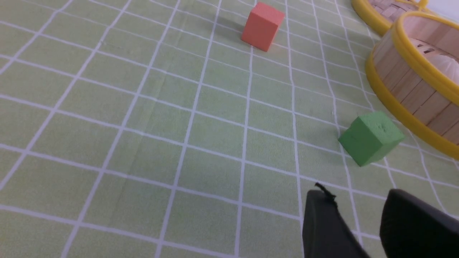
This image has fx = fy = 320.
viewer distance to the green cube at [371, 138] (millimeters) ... 284
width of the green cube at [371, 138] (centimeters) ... 4.9
